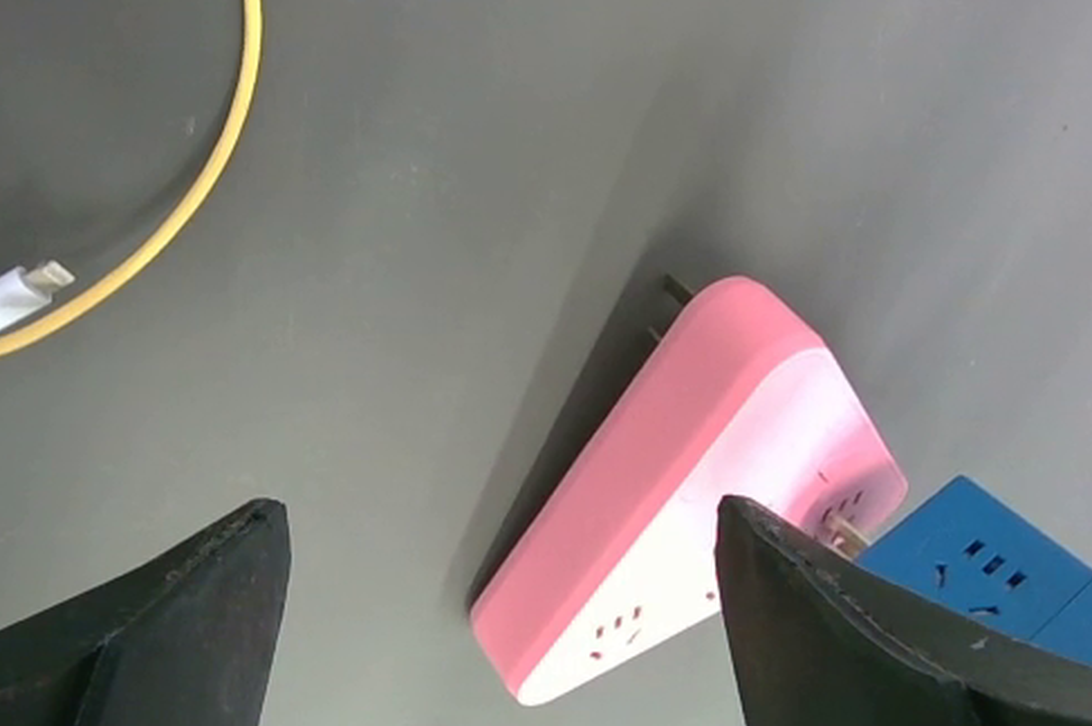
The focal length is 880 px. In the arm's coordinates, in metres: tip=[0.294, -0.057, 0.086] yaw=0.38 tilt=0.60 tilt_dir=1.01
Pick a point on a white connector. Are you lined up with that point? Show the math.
White connector: at (1, 299)
Spot straight below the gripper: (353, 352)
Gap right in the image ≈ -0.067 m
Gap up in the image ≈ 0.032 m
Image right, in the arm's axes = (cos(yaw), sin(yaw)) = (cos(0.38), sin(0.38)) = (0.929, 0.371)
Image up, in the arm's axes = (-sin(yaw), cos(yaw)) = (-0.371, 0.929)
Move = gap right * image right + gap up * image up = -0.067 * (0.929, 0.371) + 0.032 * (-0.371, 0.929) = (-0.074, 0.005) m
Goal = tip + move = (0.294, -0.057) + (-0.074, 0.005) = (0.220, -0.052) m
Length of the move = sqrt((-0.074)^2 + 0.005^2) = 0.074 m
Lined up (within 0.02 m)? 0.074 >= 0.02, so no
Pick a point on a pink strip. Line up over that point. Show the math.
Pink strip: at (662, 494)
Spot straight below the gripper: (353, 352)
Gap right in the image ≈ 0.061 m
Gap up in the image ≈ -0.035 m
Image right, in the arm's axes = (cos(yaw), sin(yaw)) = (cos(0.38), sin(0.38)) = (0.929, 0.371)
Image up, in the arm's axes = (-sin(yaw), cos(yaw)) = (-0.371, 0.929)
Move = gap right * image right + gap up * image up = 0.061 * (0.929, 0.371) + (-0.035) * (-0.371, 0.929) = (0.070, -0.010) m
Goal = tip + move = (0.294, -0.057) + (0.070, -0.010) = (0.364, -0.067) m
Length of the move = sqrt(0.070^2 + (-0.010)^2) = 0.071 m
Lined up before the move (within 0.02 m)? 0.071 >= 0.02, so no
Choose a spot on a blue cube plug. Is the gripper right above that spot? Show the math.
Blue cube plug: at (998, 574)
Spot straight below the gripper: (353, 352)
Gap right in the image ≈ 0.145 m
Gap up in the image ≈ -0.065 m
Image right, in the arm's axes = (cos(yaw), sin(yaw)) = (cos(0.38), sin(0.38)) = (0.929, 0.371)
Image up, in the arm's axes = (-sin(yaw), cos(yaw)) = (-0.371, 0.929)
Move = gap right * image right + gap up * image up = 0.145 * (0.929, 0.371) + (-0.065) * (-0.371, 0.929) = (0.159, -0.007) m
Goal = tip + move = (0.294, -0.057) + (0.159, -0.007) = (0.453, -0.064) m
Length of the move = sqrt(0.159^2 + (-0.007)^2) = 0.159 m
Lined up (within 0.02 m)? 0.159 >= 0.02, so no
